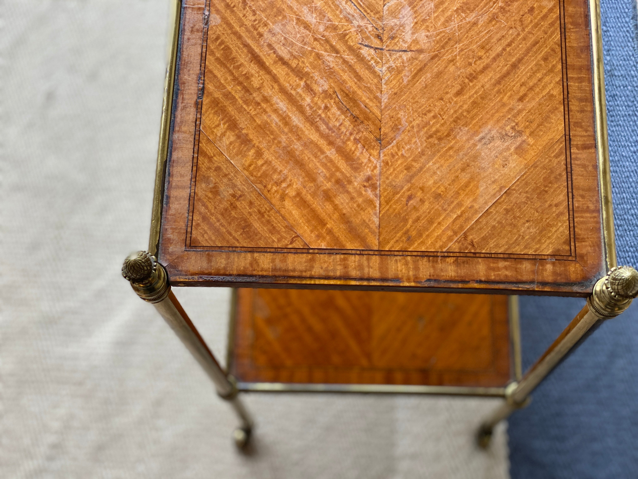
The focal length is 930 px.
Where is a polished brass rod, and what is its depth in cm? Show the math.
Position in the image: (185, 329)
Endpoints: (133, 253), (250, 433)
Size in the image = √((250 - 133)² + (433 - 253)²) = 215 px
Physical size ≈ 18.1 cm
Depth = focal length · physical size / size in the image = 930 · 18.1 / 215 = 78.3 cm
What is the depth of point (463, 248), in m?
0.766
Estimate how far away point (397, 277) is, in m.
0.762
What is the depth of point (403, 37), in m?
0.810
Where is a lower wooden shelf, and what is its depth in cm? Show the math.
Position in the image: (371, 342)
Endpoints: (231, 337), (511, 345)
Size in the image = √((511 - 231)² + (345 - 337)²) = 280 px
Physical size ≈ 31.4 cm
Depth = focal length · physical size / size in the image = 930 · 31.4 / 280 = 104.3 cm
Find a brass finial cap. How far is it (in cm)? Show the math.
Position in the image: (146, 276)
Endpoints: (129, 254), (163, 299)
Size in the image = √((163 - 129)² + (299 - 254)²) = 56 px
Physical size ≈ 4.4 cm
Depth = focal length · physical size / size in the image = 930 · 4.4 / 56 = 73.1 cm
